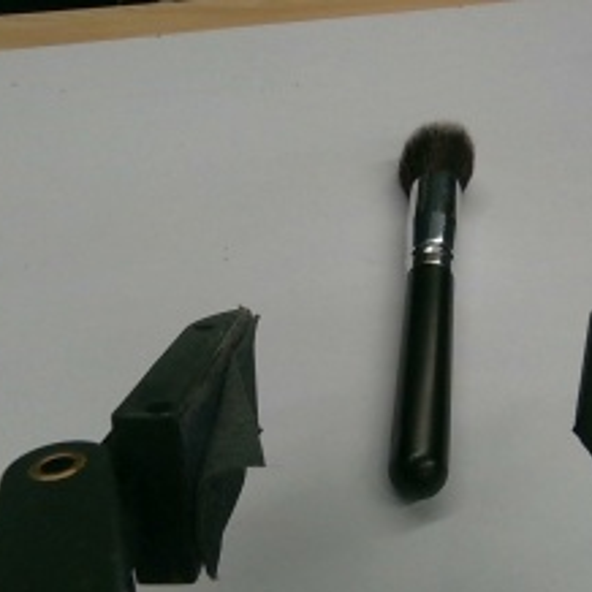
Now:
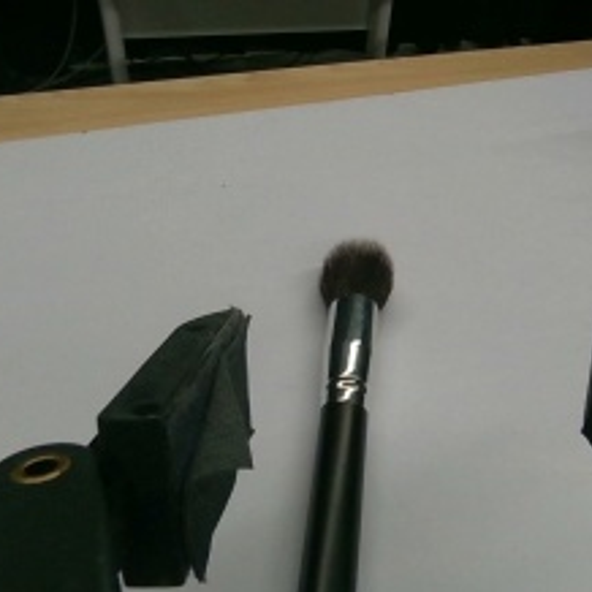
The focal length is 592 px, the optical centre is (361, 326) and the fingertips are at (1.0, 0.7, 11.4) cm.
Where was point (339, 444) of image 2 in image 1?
[429, 304]
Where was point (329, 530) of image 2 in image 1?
[426, 377]
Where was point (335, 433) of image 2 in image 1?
[424, 293]
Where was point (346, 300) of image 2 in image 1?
[429, 176]
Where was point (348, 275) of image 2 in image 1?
[430, 156]
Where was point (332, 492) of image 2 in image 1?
[427, 344]
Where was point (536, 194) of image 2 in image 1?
out of view
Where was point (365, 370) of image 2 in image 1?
[451, 239]
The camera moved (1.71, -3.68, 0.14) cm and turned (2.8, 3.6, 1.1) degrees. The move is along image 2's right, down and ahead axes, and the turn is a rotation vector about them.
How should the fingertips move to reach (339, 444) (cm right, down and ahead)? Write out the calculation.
Match in image 1: (429, 304)
Lens distortion: small
Corrected for the turn = (429, 304) rotated by (-2.8, -3.6, -1.1) degrees = (391, 332)
Disparity in y = 332 - 444 = -112 px
Pixels from centre = 332 - 326 = 6 px
Depth = (focal length · move down - pixels from centre · move ahead) / disparity = (592 · (-3.68) - 6 · 0.14) / (-112) = (-2178.56 - 0.84) / (-112) = -2179.4 / (-112) = 19.5 cm
Right of the camera = (x - centre x) · depth / focal length = (339 - 361) · 19.5 / 592 = -0.7 cm
Down from the camera = (y - centre y) · depth / focal length = (444 - 326) · 19.5 / 592 = 3.9 cm
Offset = (right, down, depth) - fingertips = (-0.7, 3.9, 19.5) - (1.0, 0.7, 11.4) = (-1.7, 3.2, 8.1) cm
Would the fingertips close on that exact spot? no
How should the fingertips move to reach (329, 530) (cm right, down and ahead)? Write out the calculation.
Match in image 1: (426, 377)
Lens distortion: small
Corrected for the turn = (426, 377) rotated by (-2.8, -3.6, -1.1) degrees = (390, 405)
Disparity in y = 405 - 530 = -125 px
Pixels from centre = 405 - 326 = 79 px
Depth = (focal length · move down - pixels from centre · move ahead) / disparity = (592 · (-3.68) - 79 · 0.14) / (-125) = (-2178.56 - 11.06) / (-125) = -2189.62 / (-125) = 17.5 cm
Right of the camera = (x - centre x) · depth / focal length = (329 - 361) · 17.5 / 592 = -0.9 cm
Down from the camera = (y - centre y) · depth / focal length = (530 - 326) · 17.5 / 592 = 6.0 cm
Offset = (right, down, depth) - fingertips = (-0.9, 6.0, 17.5) - (1.0, 0.7, 11.4) = (-1.9, 5.3, 6.1) cm
Would the fingertips close on that exact spot? no
